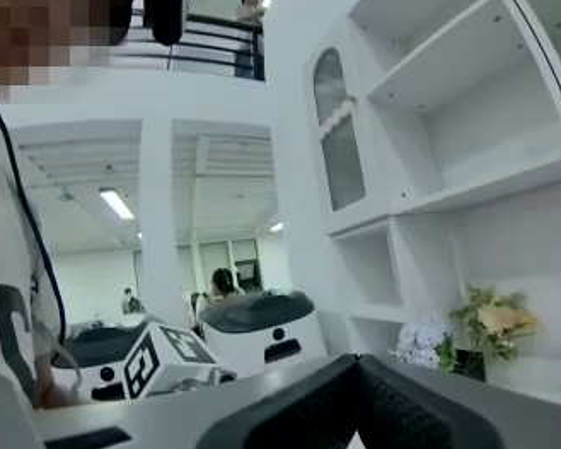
(1) How far from the camera would you say point <302, 260> is (inches)? Round it. Digits only.
Solution: 66
(2) For this photo, is point <377, 151> or point <300, 244> closer to the camera?
Solution: point <377, 151>
(3) does the camera sit more than 60 inches from point <364, 82>
Solution: no
(4) How far apart, point to point, are point <365, 106> and point <329, 111> (inches)? Round it. Digits only.
Solution: 7
(5) Say how far point <302, 260> is from point <377, 151>. I need it in inches. Round it. Digits only.
Solution: 46
(6) Does the camera see point <167, 238> at a greater distance than point <329, 111>?
Solution: yes
(7) Give me the depth of point <365, 106>. I need it in inches. Round it. Digits only.
Solution: 24
